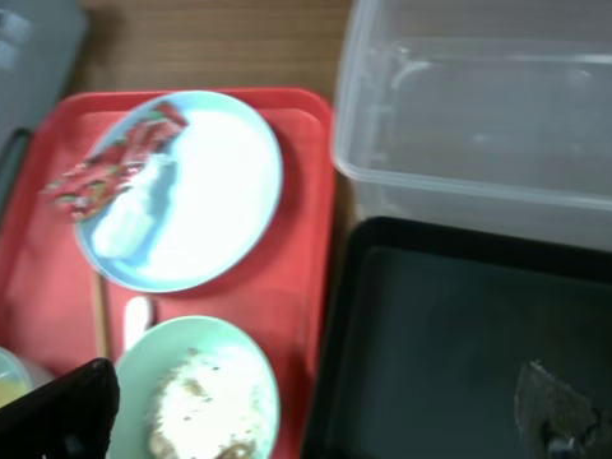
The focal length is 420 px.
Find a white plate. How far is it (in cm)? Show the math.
Location: (216, 195)
Endpoints: (160, 291), (204, 92)
Apparent size = √((204 - 160)² + (291 - 92)²) = 204 px
True size ≈ 18.2 cm
Distance = focal length · true size / apparent size = 420 · 18.2 / 204 = 37.5 cm
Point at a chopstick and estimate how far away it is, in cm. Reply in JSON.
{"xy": [97, 281], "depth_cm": 35.1}
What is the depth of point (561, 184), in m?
0.31
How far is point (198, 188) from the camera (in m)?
0.36
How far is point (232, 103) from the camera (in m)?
0.37
